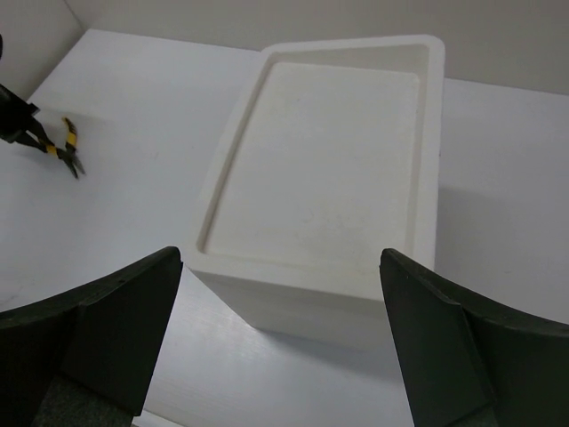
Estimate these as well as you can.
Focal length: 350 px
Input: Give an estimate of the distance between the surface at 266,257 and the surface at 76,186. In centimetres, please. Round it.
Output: 52 cm.
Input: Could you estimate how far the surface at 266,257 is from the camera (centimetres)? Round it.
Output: 29 cm.
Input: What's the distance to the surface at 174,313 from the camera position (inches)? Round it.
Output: 20 in.
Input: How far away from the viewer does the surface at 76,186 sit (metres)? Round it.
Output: 0.64 m.
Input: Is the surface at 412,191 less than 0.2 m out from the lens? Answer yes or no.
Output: No.
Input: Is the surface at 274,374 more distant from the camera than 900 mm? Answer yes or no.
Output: No.
